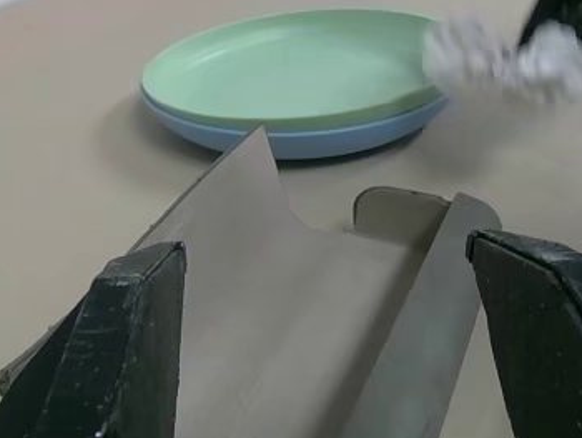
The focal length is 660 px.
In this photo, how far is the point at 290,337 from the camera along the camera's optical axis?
23.7 cm

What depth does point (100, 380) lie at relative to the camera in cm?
6.4

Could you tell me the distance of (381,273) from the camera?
0.261 metres

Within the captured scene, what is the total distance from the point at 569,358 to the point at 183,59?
411mm

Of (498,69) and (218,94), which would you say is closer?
(498,69)

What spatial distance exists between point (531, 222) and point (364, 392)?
14.6 cm

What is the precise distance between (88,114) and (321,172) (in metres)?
0.183

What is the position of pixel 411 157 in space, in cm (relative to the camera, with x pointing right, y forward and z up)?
(6.3, 34.4, 3.2)

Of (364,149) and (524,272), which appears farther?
(364,149)

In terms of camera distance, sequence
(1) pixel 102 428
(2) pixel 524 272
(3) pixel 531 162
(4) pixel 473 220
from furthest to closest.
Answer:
(3) pixel 531 162
(4) pixel 473 220
(2) pixel 524 272
(1) pixel 102 428

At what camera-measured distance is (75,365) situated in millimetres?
66

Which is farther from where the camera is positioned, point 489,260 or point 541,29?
point 541,29

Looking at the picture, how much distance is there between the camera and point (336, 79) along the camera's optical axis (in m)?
0.430

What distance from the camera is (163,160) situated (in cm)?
36.9

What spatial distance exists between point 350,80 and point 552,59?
0.172 m

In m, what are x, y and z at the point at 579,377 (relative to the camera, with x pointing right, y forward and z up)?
(0.031, 0.072, -0.017)

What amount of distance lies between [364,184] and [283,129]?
0.158 feet

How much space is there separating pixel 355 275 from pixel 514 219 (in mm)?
84

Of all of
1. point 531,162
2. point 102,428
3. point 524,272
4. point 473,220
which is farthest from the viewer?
point 531,162

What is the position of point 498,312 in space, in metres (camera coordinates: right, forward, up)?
(0.030, 0.098, -0.014)

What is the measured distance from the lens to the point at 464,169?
1.087 ft

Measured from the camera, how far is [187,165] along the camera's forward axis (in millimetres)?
361

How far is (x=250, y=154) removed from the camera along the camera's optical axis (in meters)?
0.253
